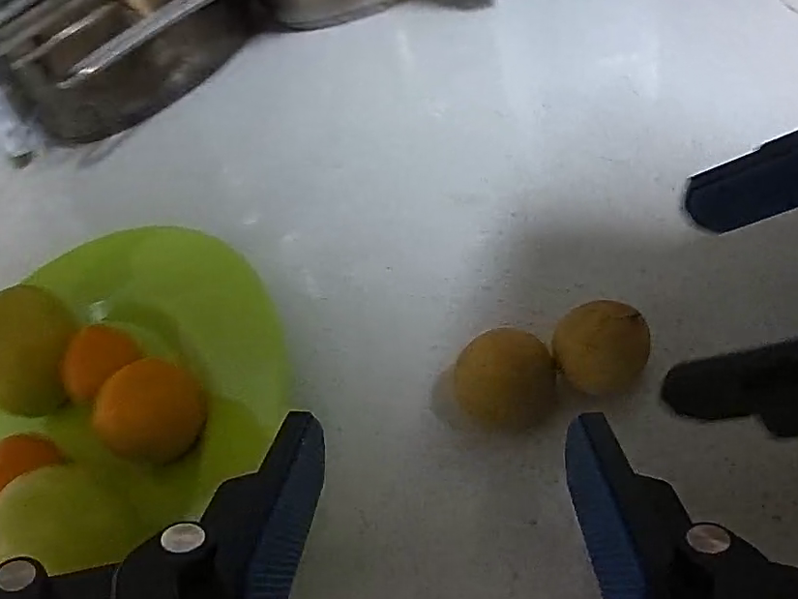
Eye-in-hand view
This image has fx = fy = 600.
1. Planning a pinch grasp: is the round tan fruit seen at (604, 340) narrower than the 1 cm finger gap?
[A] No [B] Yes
[A] No
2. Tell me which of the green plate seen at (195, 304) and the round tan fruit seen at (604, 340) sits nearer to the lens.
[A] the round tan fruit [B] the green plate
[A] the round tan fruit
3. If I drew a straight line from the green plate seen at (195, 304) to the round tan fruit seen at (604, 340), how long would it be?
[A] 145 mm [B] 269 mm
[A] 145 mm
